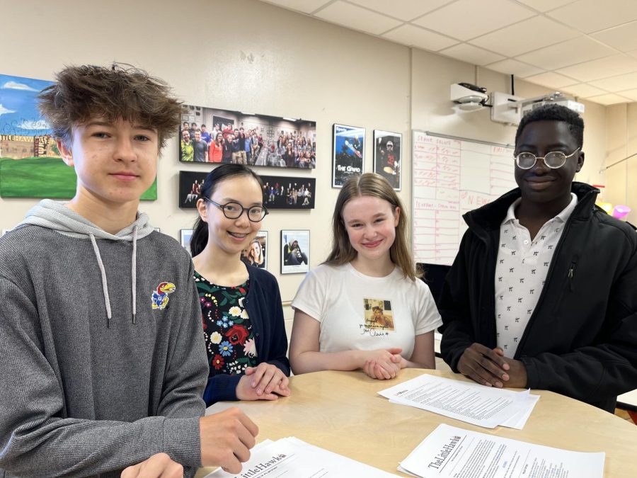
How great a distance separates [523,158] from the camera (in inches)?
58.7

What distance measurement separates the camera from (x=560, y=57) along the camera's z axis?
404 centimetres

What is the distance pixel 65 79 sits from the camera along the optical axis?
88cm

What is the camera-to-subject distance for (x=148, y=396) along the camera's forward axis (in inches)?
36.4

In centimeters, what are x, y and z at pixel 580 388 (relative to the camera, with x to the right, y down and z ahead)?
(74, 42, 129)

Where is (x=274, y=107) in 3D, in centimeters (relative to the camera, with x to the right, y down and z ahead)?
(-30, -88, 310)

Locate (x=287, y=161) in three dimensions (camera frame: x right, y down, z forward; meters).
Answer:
(-0.22, -0.53, 3.14)

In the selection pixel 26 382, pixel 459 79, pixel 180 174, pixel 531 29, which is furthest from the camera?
pixel 459 79

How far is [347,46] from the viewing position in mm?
3441

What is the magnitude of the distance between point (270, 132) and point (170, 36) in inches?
32.1

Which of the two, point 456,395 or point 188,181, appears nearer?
point 456,395

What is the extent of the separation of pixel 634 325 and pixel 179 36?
8.66 ft

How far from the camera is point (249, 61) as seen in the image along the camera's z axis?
2980mm

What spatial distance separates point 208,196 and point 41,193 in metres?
1.25

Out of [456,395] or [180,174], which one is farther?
[180,174]

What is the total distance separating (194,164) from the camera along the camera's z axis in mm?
2805

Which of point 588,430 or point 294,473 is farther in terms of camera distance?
point 588,430

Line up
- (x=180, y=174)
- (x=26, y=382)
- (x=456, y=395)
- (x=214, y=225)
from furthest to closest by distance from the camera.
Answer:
(x=180, y=174) > (x=214, y=225) > (x=456, y=395) > (x=26, y=382)

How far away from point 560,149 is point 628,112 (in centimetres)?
527

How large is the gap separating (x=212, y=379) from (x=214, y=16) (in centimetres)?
236

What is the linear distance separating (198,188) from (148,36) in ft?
2.92

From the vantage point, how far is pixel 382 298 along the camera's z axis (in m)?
1.69

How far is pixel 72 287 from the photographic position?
814 millimetres
